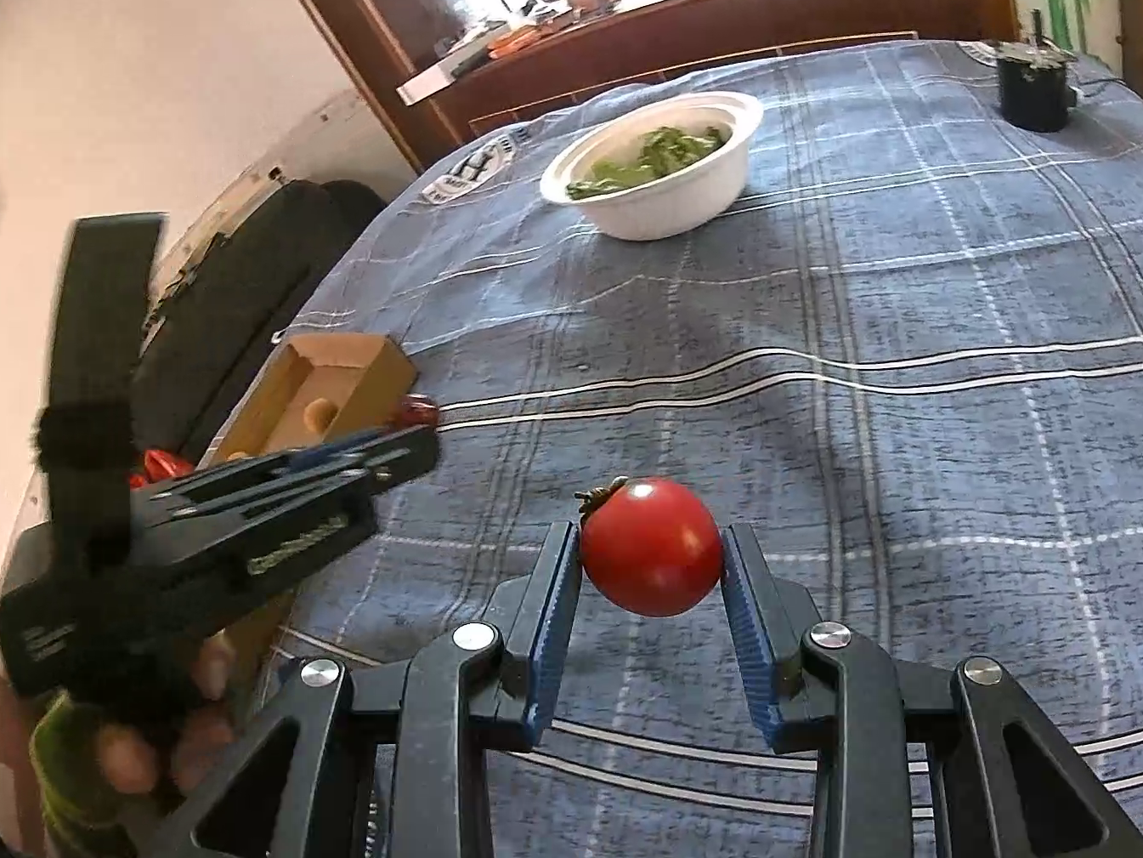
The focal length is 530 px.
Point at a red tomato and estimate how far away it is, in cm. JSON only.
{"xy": [649, 536], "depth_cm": 10.9}
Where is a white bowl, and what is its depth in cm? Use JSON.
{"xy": [687, 199], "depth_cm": 28.3}
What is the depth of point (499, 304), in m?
0.345
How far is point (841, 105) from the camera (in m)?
0.354
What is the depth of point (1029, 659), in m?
0.112
